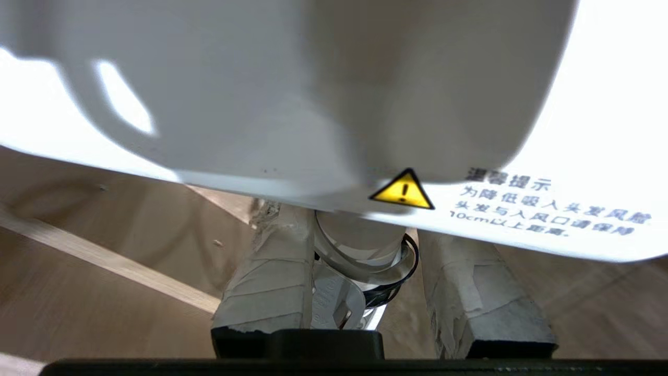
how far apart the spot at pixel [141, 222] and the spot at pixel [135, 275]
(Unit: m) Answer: It comes to 0.042 metres.
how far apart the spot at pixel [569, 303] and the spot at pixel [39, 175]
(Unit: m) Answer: It comes to 0.411 metres.
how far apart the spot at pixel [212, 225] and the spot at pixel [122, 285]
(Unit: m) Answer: It comes to 0.099 metres.
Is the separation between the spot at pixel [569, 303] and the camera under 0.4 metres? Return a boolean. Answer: true
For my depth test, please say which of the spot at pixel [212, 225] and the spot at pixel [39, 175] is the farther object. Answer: the spot at pixel [212, 225]
